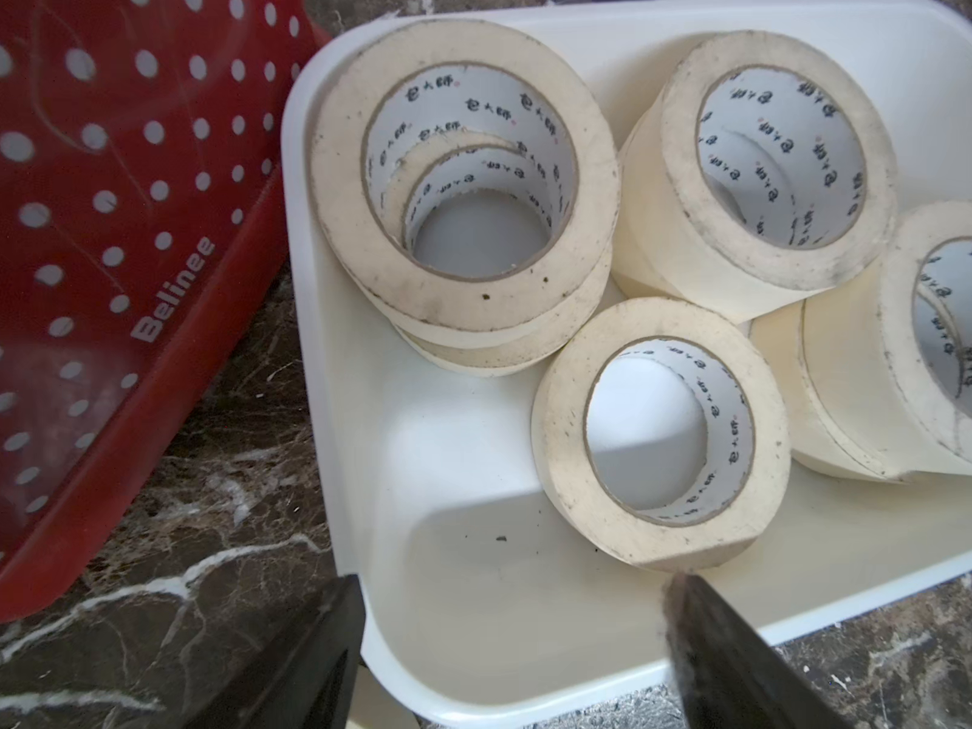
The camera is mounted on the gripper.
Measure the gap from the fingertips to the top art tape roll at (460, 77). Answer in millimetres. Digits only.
172
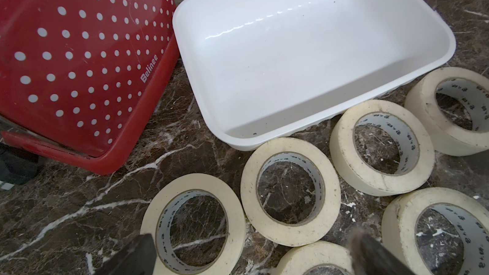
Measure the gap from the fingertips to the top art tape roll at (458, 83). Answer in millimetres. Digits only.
380
